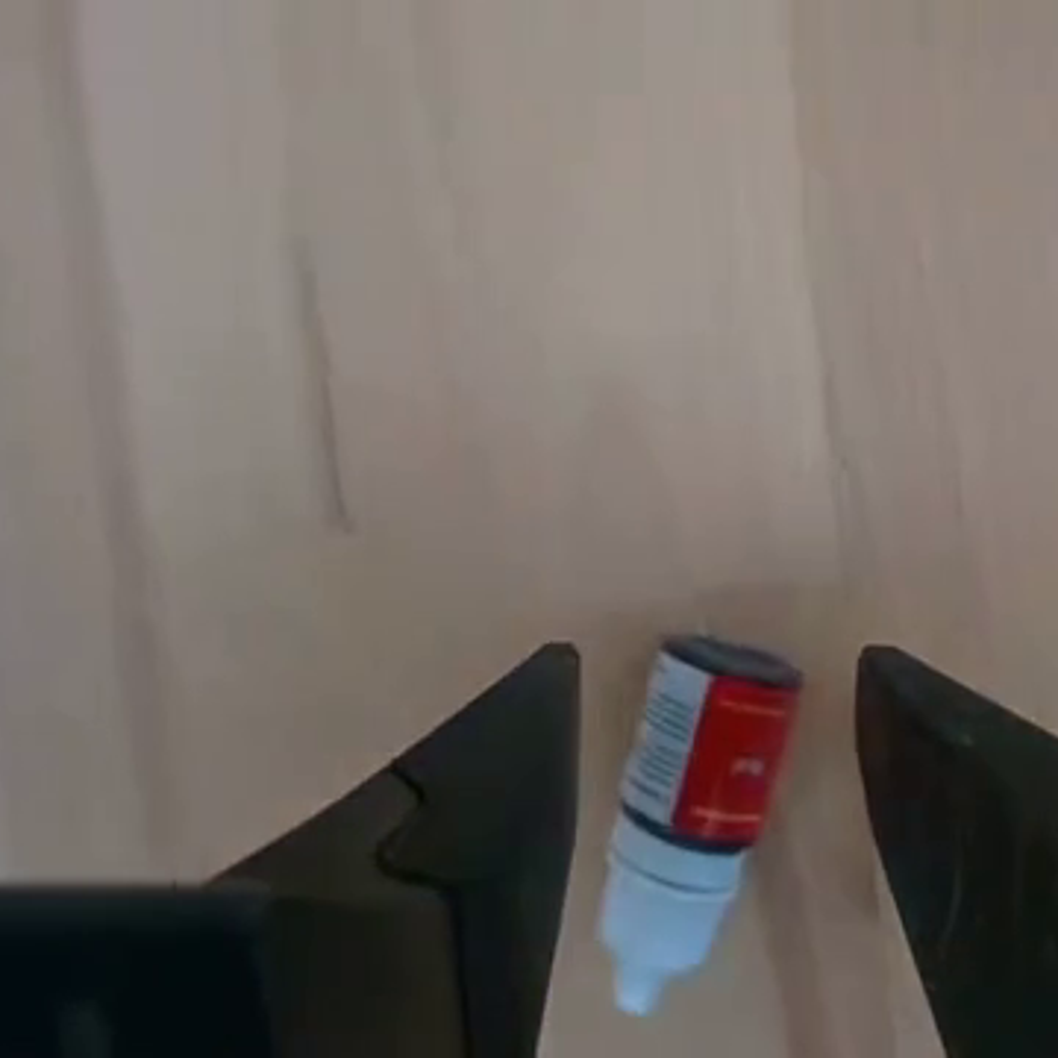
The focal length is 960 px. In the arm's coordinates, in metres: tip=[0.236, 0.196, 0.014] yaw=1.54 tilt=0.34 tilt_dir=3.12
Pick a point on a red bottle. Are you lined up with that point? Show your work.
Red bottle: pixel (706, 771)
Where the gripper would land: (735, 682)
Gap right in the image ≈ -0.004 m
Gap up in the image ≈ -0.010 m
Image right, in the arm's axes = (cos(yaw), sin(yaw)) = (cos(1.54), sin(1.54)) = (0.031, 1.000)
Image up, in the arm's axes = (-sin(yaw), cos(yaw)) = (-1.000, 0.031)
Move = gap right × image right + gap up × image up = -0.004 × (0.031, 1.000) + (-0.010) × (-1.000, 0.031) = (0.010, -0.004) m
New position = tip + move = (0.236, 0.196) + (0.010, -0.004) = (0.246, 0.192) m
Distance to move = √(0.010² + (-0.004)²) = 0.011 m
Lined up (within 0.02 m)? 0.011 < 0.02, so yes
